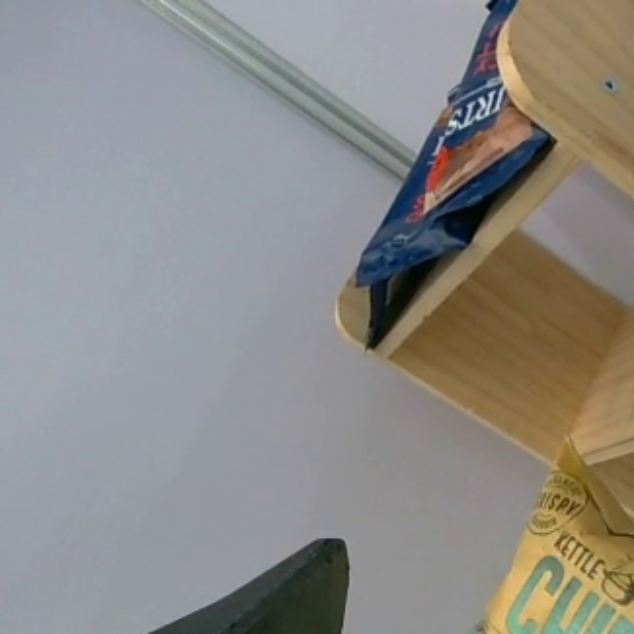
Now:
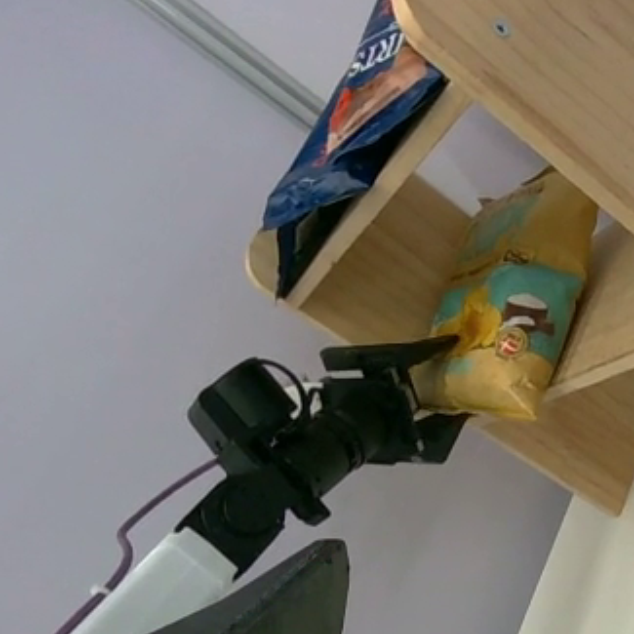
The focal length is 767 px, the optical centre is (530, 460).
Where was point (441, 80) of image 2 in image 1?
[549, 141]
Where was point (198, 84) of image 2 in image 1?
[286, 138]
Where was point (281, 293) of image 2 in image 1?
[371, 344]
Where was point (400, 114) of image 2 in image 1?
[504, 175]
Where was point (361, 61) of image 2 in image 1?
[458, 119]
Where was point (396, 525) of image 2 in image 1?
[483, 570]
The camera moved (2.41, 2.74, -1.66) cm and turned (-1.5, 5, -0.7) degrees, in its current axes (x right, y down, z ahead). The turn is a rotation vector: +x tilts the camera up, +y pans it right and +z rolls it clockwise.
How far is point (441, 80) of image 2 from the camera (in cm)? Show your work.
Match in image 1: (549, 141)
Lens distortion: small
Corrected for the turn = (549, 141) rotated by (1.5, -5, 0.7) degrees = (486, 117)
Disparity in x = 486 − 441 = 45 px
Pixels from centre = 486 − 530 = -44 px
Depth = (focal length × move right − pixels from centre × move ahead) / disparity = (767 × 2.41 − (-44) × (-1.66)) / 45 = (1848.47 − 73.04) / 45 = 1775.43 / 45 = 39.5 cm
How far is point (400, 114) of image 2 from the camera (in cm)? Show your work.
Match in image 1: (504, 175)
Lens distortion: small
Corrected for the turn = (504, 175) rotated by (1.5, -5, 0.7) degrees = (440, 149)
Disparity in x = 440 − 400 = 40 px
Pixels from centre = 440 − 530 = -90 px
Depth = (focal length × move right − pixels from centre × move ahead) / disparity = (767 × 2.41 − (-90) × (-1.66)) / 40 = (1848.47 − 149.4) / 40 = 1699.07 / 40 = 42.5 cm
